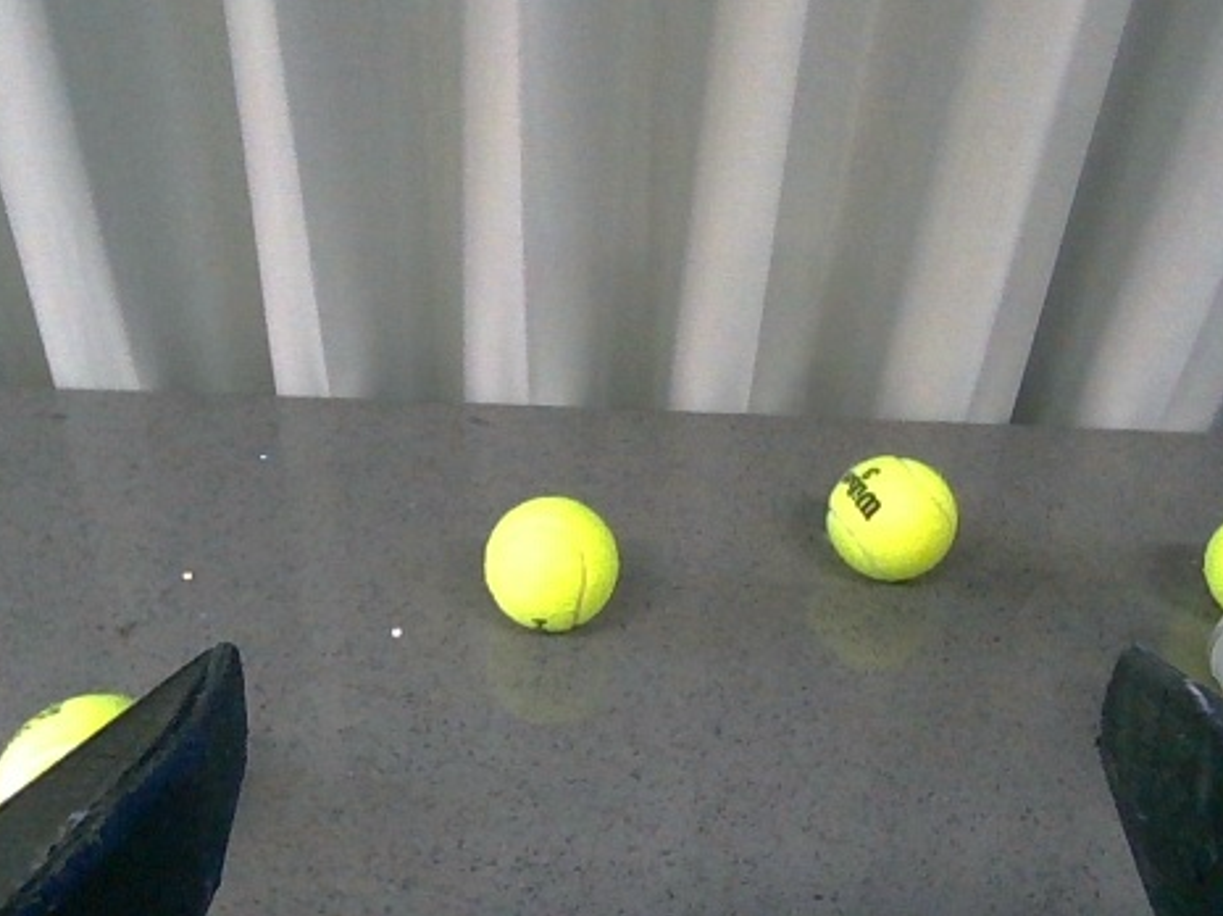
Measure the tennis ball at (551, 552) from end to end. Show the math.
Physical size ≈ 6.5 cm
Edge pixels: (551, 498), (551, 630)
Size in pixels = 630 − 498 = 132 px
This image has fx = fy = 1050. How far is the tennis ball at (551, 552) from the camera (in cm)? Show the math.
Distance from the camera = focal length × physical size / size in pixels = 1050 × 6.5 / 132 = 51.7 cm
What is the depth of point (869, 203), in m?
0.687
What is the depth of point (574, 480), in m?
0.670
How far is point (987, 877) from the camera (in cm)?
41.8
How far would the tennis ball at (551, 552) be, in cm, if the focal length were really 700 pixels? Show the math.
Distance from the camera = focal length × physical size / size in pixels = 700 × 6.5 / 132 = 34.5 cm
